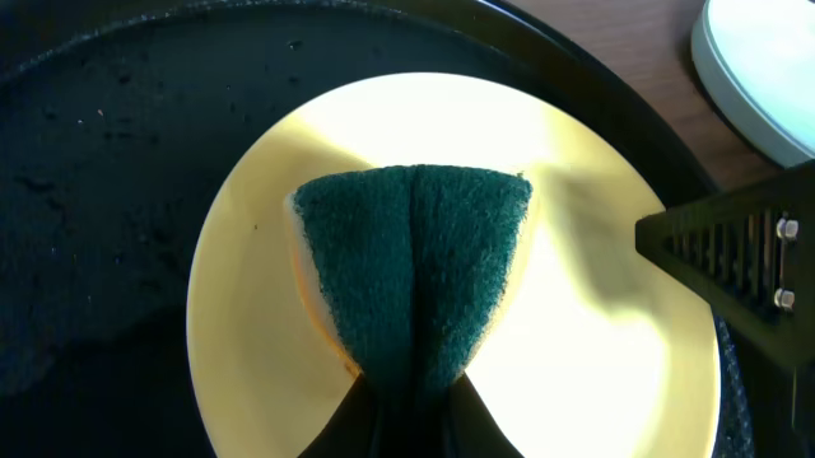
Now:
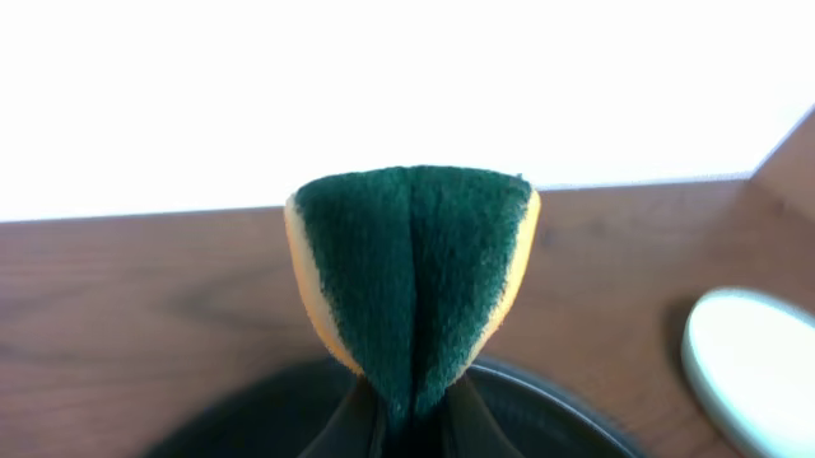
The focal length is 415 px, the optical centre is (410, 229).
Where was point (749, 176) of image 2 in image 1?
out of view
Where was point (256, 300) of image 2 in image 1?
out of view
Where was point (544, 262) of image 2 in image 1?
out of view
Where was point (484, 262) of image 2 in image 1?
moved
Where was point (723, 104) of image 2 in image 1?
out of view
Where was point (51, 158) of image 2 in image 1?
out of view
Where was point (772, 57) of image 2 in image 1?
out of view
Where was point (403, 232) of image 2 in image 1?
moved
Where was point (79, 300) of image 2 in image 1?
out of view
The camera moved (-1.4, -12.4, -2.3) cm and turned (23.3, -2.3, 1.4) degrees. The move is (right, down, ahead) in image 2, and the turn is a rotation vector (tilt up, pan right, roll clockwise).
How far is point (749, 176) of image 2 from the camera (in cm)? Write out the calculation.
Same point in image 1: out of view, so can't triangulate
Estimated depth ≈ 73.0 cm
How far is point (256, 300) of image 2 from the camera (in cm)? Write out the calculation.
Same point in image 1: out of view, so can't triangulate
Estimated depth ≈ 30.2 cm
